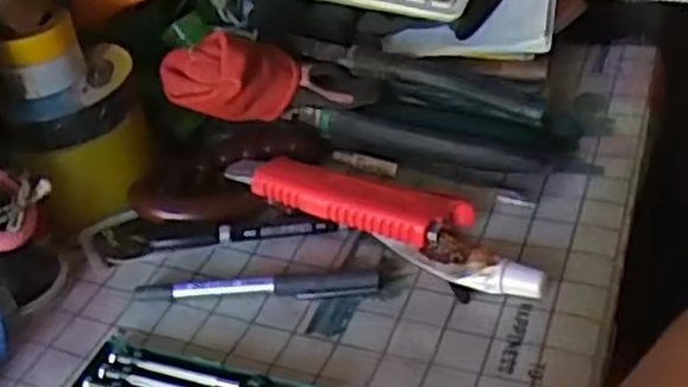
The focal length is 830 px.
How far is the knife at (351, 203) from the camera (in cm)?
49.6
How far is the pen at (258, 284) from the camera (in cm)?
46.0
